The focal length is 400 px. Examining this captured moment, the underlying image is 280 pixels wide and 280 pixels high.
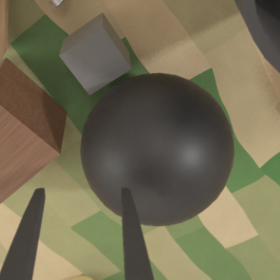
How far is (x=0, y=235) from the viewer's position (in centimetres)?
24.3

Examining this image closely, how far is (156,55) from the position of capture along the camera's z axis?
18.8cm

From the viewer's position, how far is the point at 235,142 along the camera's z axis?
0.218 metres

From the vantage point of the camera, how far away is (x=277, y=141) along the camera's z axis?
0.220 meters

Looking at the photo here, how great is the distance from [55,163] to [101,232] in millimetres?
59

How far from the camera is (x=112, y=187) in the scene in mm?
152

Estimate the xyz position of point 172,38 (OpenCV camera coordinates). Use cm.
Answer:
(1.5, -4.7, 18.4)

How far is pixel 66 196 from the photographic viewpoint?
0.230 metres

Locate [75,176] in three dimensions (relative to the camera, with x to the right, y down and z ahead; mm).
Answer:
(-37, 21, 223)

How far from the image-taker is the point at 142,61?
0.621ft

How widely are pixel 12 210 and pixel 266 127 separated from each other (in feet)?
0.500

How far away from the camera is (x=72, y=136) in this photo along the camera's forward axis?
0.208 meters

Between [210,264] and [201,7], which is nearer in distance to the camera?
[201,7]

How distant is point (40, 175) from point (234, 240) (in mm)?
131

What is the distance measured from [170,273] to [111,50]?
0.172m
